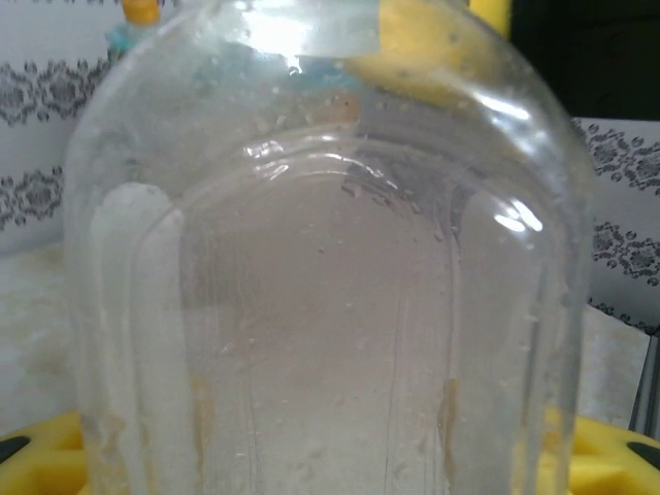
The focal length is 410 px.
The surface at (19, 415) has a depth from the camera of 373 mm.
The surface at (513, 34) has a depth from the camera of 112 mm.
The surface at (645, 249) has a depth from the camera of 619 mm.
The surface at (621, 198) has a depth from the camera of 616 mm.
